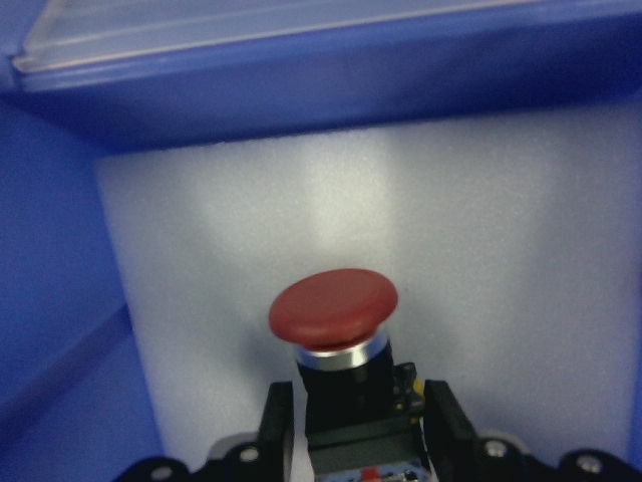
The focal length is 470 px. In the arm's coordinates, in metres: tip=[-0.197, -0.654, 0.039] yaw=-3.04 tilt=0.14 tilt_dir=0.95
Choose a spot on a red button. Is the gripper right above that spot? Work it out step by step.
Red button: at (333, 310)
Spot straight below the gripper: (357, 409)
Gap right in the image ≈ -0.005 m
Gap up in the image ≈ 0.045 m
Image right, in the arm's axes = (cos(yaw), sin(yaw)) = (cos(-3.04), sin(-3.04)) = (-0.995, -0.101)
Image up, in the arm's axes = (-sin(yaw), cos(yaw)) = (0.101, -0.995)
Move = gap right × image right + gap up × image up = -0.005 × (-0.995, -0.101) + 0.045 × (0.101, -0.995) = (0.010, -0.044) m
New position = tip + move = (-0.197, -0.654) + (0.010, -0.044) = (-0.187, -0.698) m
Distance to move = √(0.010² + (-0.044)²) = 0.045 m
Lined up (within 0.02 m)? 0.045 ≥ 0.02, so no
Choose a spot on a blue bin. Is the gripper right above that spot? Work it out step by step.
Blue bin: at (76, 419)
Spot straight below the gripper: (357, 409)
Gap right in the image ≈ -0.081 m
Gap up in the image ≈ 0.012 m (measured in the arm's xy plane; from this camera angle, the point appears below the landing spot)
Image right, in the arm's axes = (cos(yaw), sin(yaw)) = (cos(-3.04), sin(-3.04)) = (-0.995, -0.101)
Image up, in the arm's axes = (-sin(yaw), cos(yaw)) = (0.101, -0.995)
Move = gap right × image right + gap up × image up = -0.081 × (-0.995, -0.101) + 0.012 × (0.101, -0.995) = (0.082, -0.004) m
New position = tip + move = (-0.197, -0.654) + (0.082, -0.004) = (-0.115, -0.658) m
Distance to move = √(0.082² + (-0.004)²) = 0.082 m
Lined up (within 0.02 m)? 0.082 ≥ 0.02, so no
